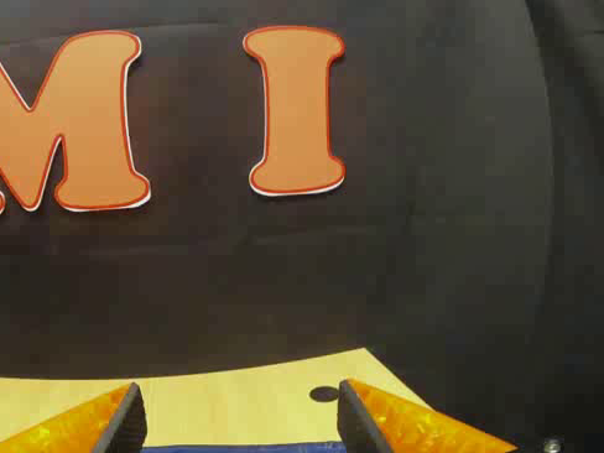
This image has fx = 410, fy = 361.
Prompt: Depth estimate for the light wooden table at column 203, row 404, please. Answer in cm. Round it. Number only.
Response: 57

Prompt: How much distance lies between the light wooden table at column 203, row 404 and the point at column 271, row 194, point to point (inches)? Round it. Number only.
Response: 16

